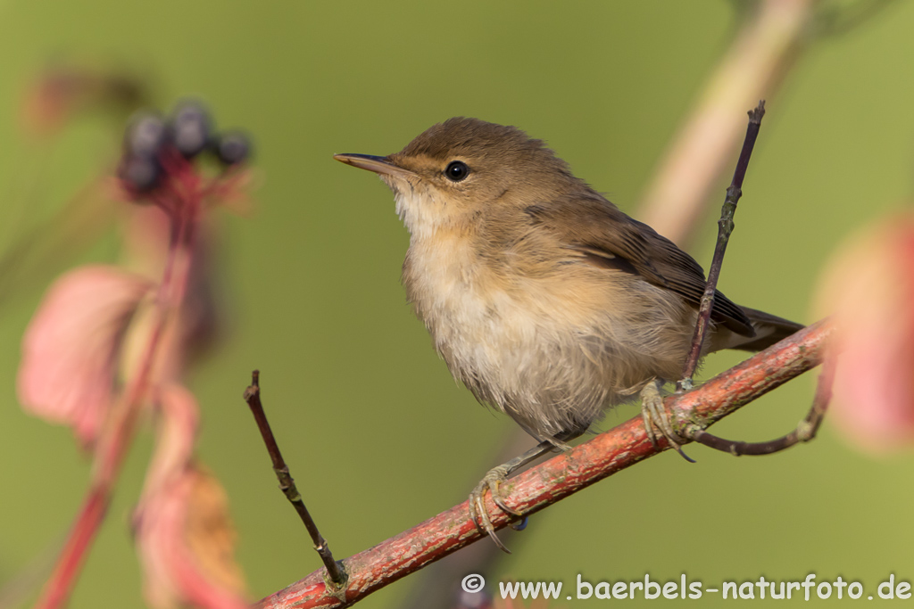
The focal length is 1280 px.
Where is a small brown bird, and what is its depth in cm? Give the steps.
Position in the image: (545, 286)
Opposite edges: (337, 154), (674, 432)
Size in the image = √((674 − 337)² + (432 − 154)²) = 437 px
True size ≈ 10.8 cm
Distance = focal length × true size / size in the image = 1280 × 10.8 / 437 = 31.6 cm
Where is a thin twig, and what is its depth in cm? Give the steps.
Position in the image: (720, 244)
Opposite edges: (682, 390), (759, 102)
Size in the image = √((759 − 682)² + (390 − 102)²) = 298 px
True size ≈ 5.7 cm
Distance = focal length × true size / size in the image = 1280 × 5.7 / 298 = 24.5 cm
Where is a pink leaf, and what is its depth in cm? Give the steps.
Position in the image: (78, 346)
Opposite edges: (54, 421), (103, 266)
Size in the image = √((103 − 54)² + (421 − 266)²) = 163 px
True size ≈ 3.0 cm
Distance = focal length × true size / size in the image = 1280 × 3.0 / 163 = 23.6 cm
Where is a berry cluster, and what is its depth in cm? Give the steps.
Position in the image: (175, 144)
Opposite edges: (122, 156), (240, 131)
Size in the image = √((240 − 122)² + (156 − 131)²) = 121 px
True size ≈ 2.3 cm
Distance = focal length × true size / size in the image = 1280 × 2.3 / 121 = 24.3 cm
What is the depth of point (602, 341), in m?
0.306
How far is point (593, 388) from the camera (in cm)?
31.1
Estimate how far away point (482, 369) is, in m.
0.314
